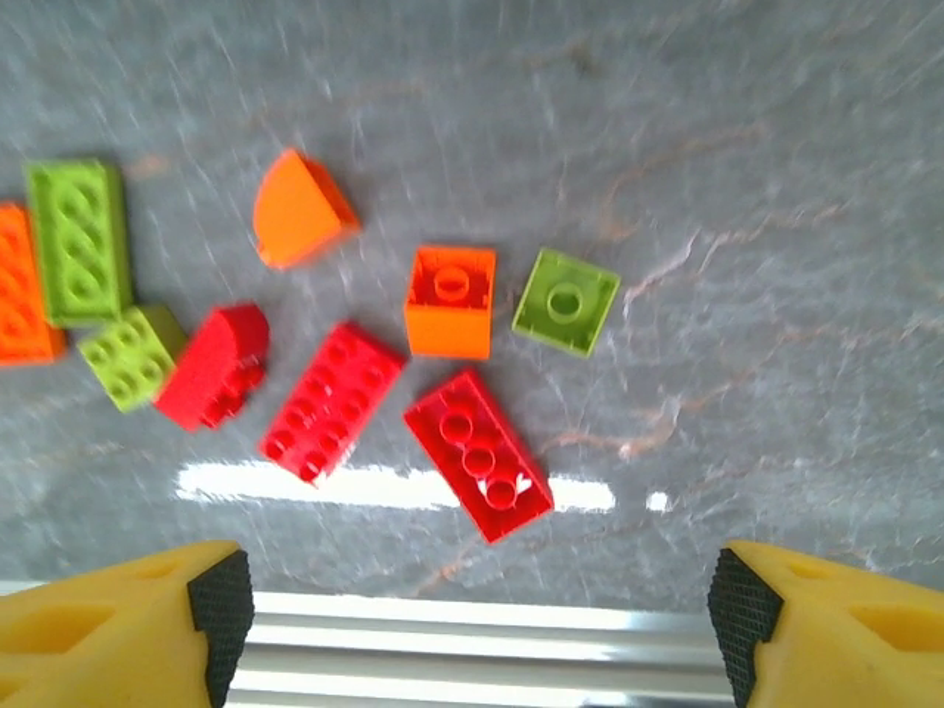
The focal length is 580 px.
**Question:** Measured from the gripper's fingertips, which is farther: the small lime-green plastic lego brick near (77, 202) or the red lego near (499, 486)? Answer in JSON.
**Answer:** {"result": "small lime-green plastic lego brick"}

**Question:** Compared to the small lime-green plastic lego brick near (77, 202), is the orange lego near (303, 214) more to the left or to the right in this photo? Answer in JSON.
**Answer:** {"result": "right"}

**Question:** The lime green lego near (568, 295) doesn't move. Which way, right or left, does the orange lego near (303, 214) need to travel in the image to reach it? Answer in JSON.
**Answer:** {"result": "right"}

